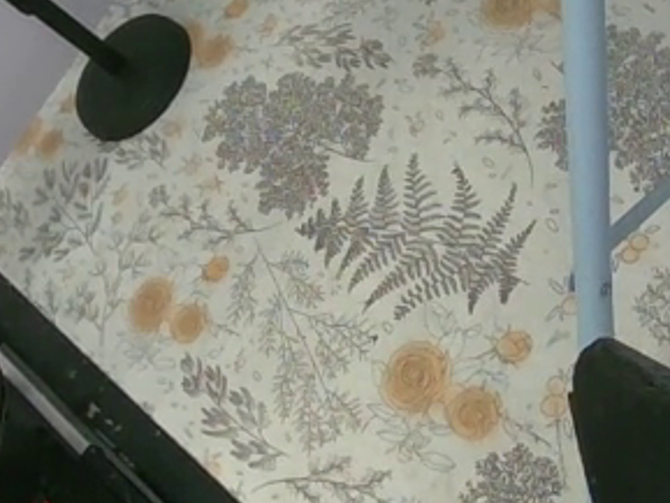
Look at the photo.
Distance of the spot at (501, 351) from the lens in cm? -> 52.0
Given 100 centimetres, is the spot at (265, 68) nearer the camera than that? Answer yes or no. -> Yes.
75 centimetres — is the spot at (374, 480) closer than that to the camera? Answer yes or no. -> Yes.
The spot at (539, 63) is how far from the camera in cm? -> 58.2
